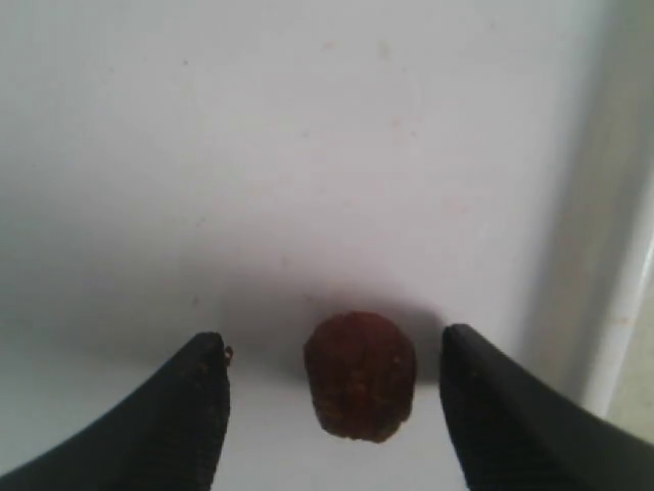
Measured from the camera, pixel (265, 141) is 121 millimeters away.
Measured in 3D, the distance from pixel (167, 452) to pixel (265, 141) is 70 millimeters.
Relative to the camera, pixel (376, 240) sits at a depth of 125 millimeters.
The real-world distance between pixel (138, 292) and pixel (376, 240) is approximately 64 millimeters.
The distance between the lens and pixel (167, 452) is 81 millimeters.
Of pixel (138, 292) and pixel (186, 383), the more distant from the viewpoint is pixel (138, 292).
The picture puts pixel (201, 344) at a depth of 108 millimeters.
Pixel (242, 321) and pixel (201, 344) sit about 25 millimeters from each other.
